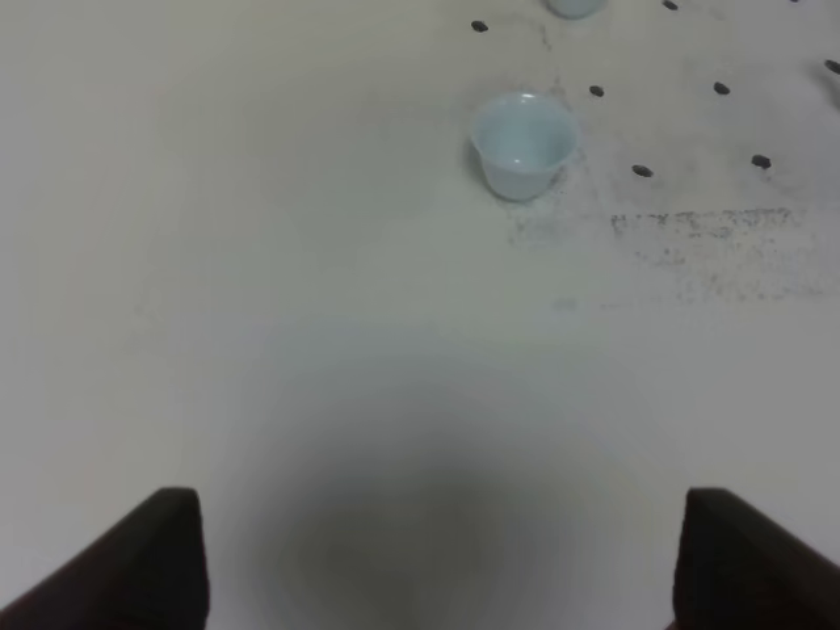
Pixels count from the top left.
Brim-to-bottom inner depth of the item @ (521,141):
1.2 in
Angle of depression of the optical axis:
57 deg
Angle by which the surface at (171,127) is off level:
0 deg
